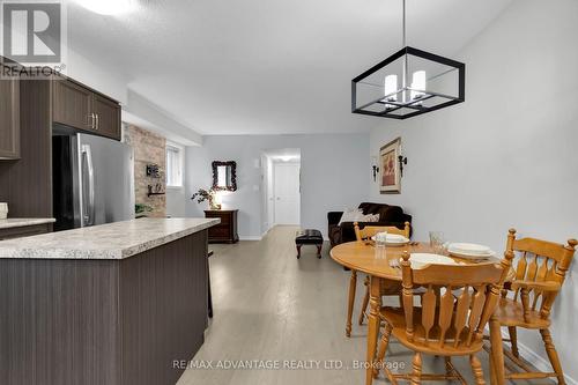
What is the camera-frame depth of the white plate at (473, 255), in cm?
167.7
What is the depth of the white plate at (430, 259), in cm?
168.1
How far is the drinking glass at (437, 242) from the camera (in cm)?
194.3
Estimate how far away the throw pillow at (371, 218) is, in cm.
455.3
